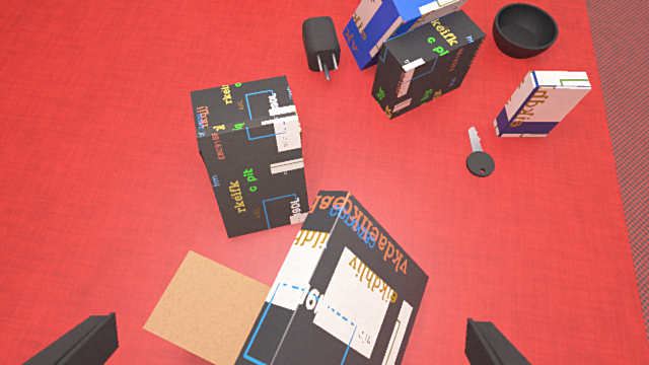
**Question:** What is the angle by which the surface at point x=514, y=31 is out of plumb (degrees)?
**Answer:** 90 deg

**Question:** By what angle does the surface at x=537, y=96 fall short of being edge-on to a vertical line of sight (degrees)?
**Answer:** 0 deg

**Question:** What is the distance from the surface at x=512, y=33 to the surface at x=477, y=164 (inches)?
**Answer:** 6.1 inches

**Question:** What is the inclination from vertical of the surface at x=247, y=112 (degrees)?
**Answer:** 90 deg

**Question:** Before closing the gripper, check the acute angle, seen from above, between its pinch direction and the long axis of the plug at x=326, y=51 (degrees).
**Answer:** 78 deg

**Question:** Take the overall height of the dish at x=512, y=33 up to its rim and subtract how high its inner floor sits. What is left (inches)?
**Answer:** 0.7 inches

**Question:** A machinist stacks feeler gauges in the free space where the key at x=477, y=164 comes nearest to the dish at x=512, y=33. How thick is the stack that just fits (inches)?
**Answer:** 3.4 inches

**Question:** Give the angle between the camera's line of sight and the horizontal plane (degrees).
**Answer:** 64 deg

